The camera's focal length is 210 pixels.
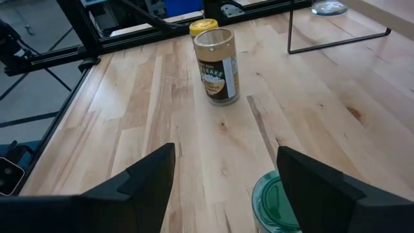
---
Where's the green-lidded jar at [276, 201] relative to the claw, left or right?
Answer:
Right.
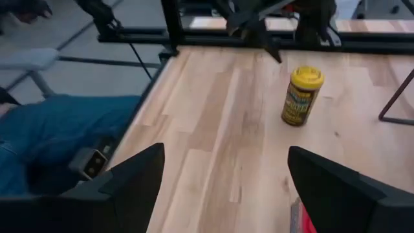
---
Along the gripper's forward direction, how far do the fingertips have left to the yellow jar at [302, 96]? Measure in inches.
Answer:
Roughly 9.4 in.
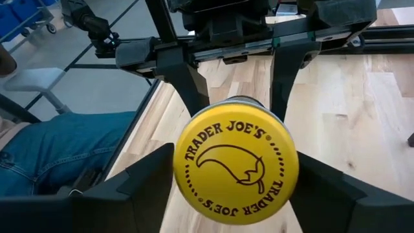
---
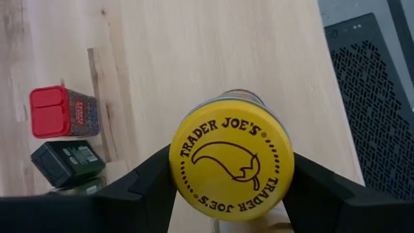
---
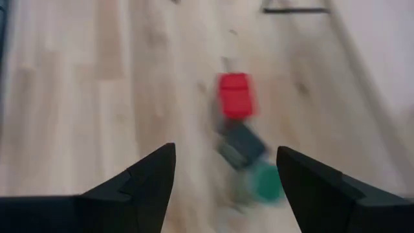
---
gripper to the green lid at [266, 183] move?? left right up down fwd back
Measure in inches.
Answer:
Right 2.0 in; down 3.3 in; forward 3.4 in.
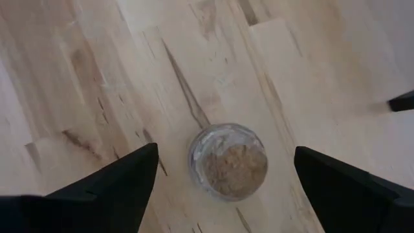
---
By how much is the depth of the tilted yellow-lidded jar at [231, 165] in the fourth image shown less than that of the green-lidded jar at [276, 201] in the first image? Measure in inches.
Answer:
1.9 in.
